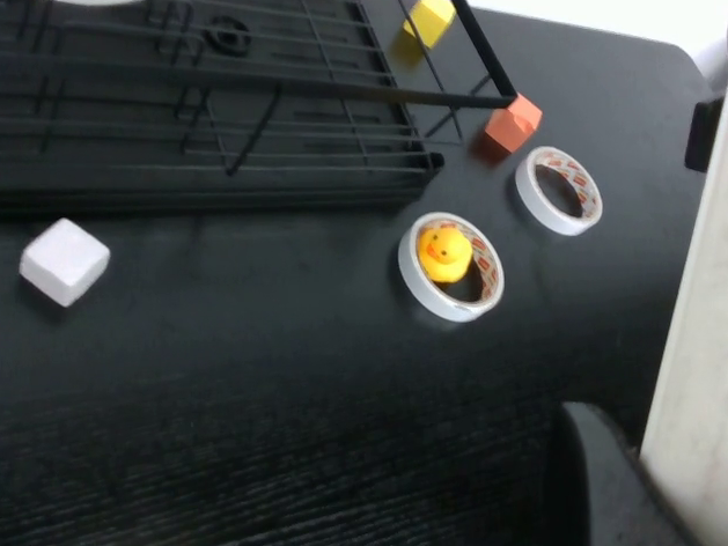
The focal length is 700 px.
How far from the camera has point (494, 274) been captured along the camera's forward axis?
2.028ft

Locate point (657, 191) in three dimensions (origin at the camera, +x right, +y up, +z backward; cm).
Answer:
(35.1, 9.8, -84.6)

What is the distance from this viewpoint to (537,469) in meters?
0.545

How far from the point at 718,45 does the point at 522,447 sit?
974mm

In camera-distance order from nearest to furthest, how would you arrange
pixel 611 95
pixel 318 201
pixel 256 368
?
pixel 256 368
pixel 318 201
pixel 611 95

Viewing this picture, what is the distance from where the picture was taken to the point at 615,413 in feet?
2.023

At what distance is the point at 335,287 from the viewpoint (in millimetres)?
546

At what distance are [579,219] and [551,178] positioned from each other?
6.4cm

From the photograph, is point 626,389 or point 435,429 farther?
point 626,389

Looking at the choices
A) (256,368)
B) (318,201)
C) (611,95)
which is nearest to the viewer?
(256,368)

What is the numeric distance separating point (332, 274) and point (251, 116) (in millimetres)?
154

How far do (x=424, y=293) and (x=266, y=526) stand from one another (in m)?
0.230

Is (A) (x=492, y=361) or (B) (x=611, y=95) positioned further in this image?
(B) (x=611, y=95)

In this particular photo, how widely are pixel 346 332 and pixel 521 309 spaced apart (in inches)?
7.33

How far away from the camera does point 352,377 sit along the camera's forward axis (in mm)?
510

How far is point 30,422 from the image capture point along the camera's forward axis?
39.1cm

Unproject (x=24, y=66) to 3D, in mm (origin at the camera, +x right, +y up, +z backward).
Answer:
(-163, 100, -341)

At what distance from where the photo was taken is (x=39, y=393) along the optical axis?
40.3cm

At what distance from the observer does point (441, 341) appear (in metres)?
0.567

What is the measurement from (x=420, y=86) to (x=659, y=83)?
0.449 m

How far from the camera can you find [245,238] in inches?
20.93

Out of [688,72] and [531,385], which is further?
[688,72]

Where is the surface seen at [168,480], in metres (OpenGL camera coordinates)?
(-0.115, -0.123, -0.413)
